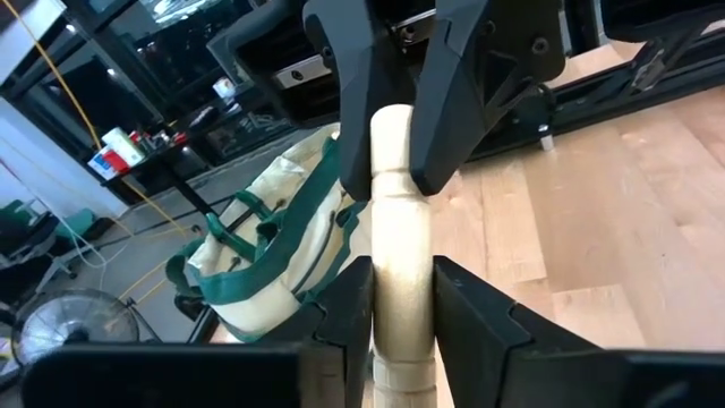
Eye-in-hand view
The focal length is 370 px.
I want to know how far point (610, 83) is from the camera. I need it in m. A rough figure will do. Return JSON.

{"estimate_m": 0.4}

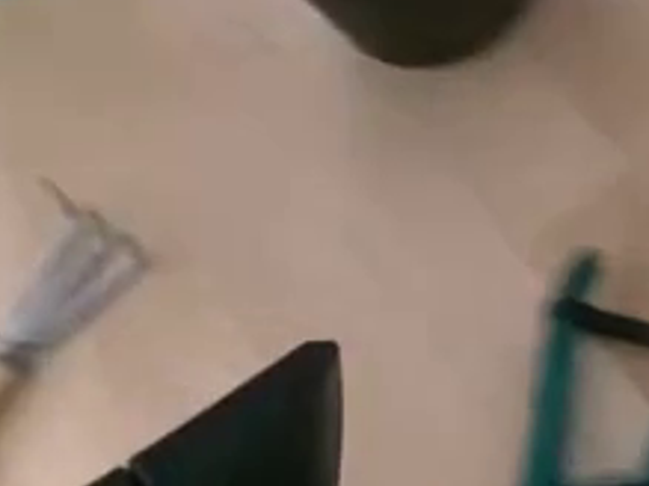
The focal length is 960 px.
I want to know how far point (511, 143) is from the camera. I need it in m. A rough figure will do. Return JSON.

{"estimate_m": 0.3}

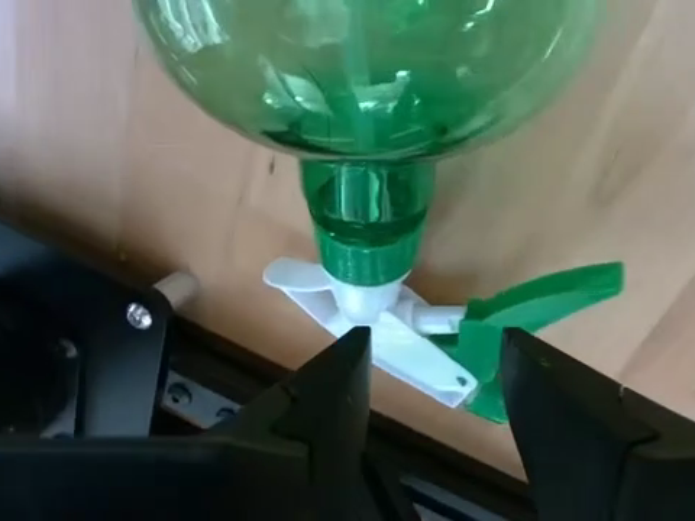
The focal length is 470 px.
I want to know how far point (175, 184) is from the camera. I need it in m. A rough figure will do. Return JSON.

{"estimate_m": 0.2}

